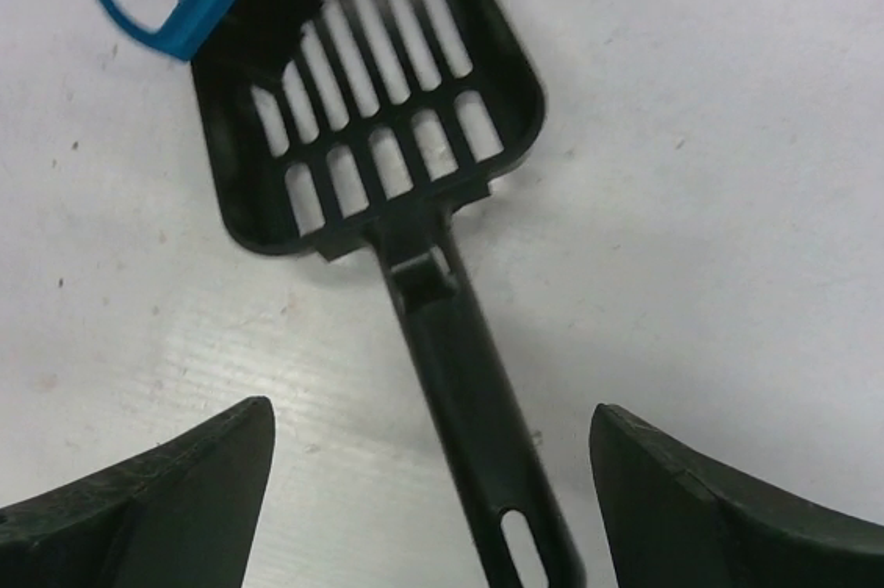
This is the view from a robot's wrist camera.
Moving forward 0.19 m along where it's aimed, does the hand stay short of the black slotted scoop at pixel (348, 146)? no
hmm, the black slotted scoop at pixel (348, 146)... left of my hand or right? left
